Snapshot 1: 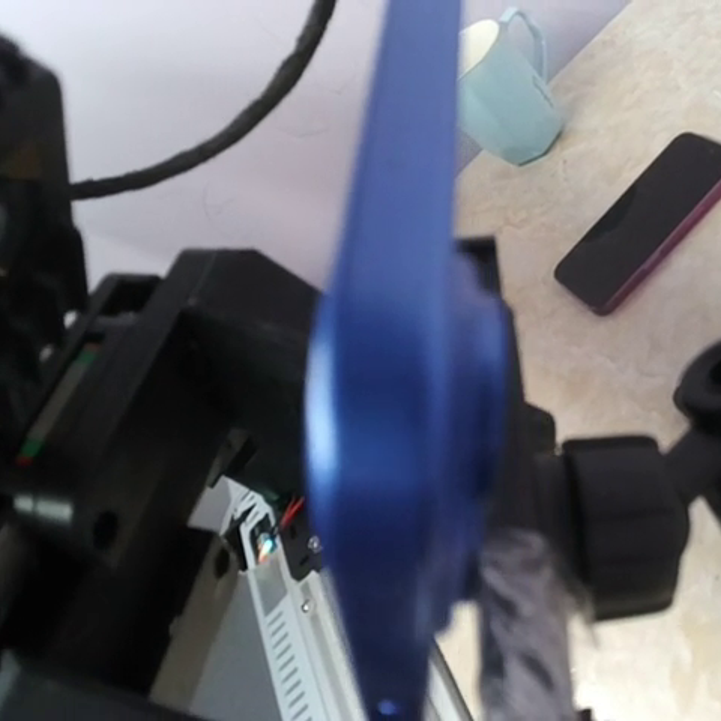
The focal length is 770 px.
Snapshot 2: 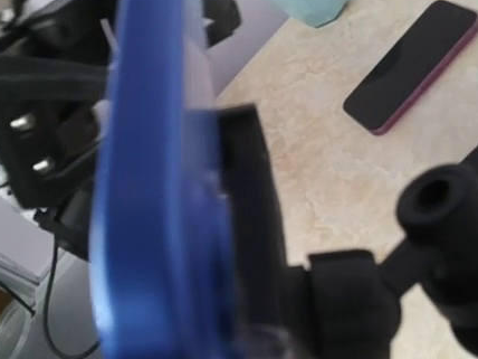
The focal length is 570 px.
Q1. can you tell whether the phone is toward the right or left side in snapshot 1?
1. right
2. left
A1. 1

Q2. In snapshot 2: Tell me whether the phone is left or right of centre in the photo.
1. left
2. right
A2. 2

